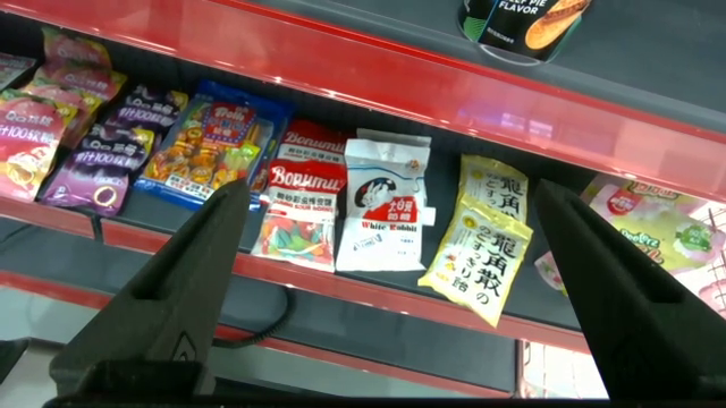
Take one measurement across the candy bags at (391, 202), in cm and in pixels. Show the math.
Actual size ~ 13.1 cm
Edges: (346, 199), (426, 206)
Size in the image = sqrt((426 - 346)**2 + (206 - 199)**2) = 80 px
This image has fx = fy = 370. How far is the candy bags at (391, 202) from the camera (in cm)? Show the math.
Distance = focal length * actual size / size in the image = 370 * 13.1 / 80 = 60.6 cm
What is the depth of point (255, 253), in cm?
56.9
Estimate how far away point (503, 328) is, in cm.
60.3
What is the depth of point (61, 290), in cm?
88.8
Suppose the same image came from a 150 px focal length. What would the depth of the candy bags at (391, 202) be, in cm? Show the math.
Distance = focal length * actual size / size in the image = 150 * 13.1 / 80 = 24.6 cm
